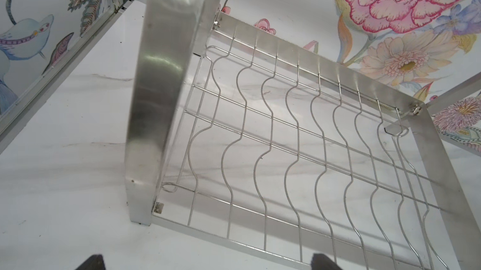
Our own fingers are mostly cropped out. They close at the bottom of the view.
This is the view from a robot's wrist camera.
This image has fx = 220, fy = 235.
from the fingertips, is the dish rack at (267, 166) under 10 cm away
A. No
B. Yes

A

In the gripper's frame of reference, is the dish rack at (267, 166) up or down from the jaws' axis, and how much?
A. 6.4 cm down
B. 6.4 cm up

A

